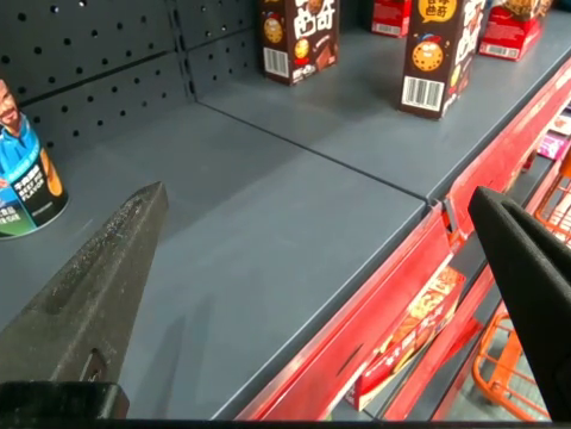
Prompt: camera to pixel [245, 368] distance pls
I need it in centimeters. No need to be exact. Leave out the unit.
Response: 20

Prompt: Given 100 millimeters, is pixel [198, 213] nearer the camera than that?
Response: Nope.

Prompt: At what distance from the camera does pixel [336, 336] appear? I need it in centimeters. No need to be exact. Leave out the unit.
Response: 22

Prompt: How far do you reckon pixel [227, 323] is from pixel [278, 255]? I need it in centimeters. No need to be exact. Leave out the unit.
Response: 6

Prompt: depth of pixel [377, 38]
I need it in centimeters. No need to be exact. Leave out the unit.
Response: 58

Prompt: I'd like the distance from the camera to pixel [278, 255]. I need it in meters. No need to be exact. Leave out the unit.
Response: 0.26

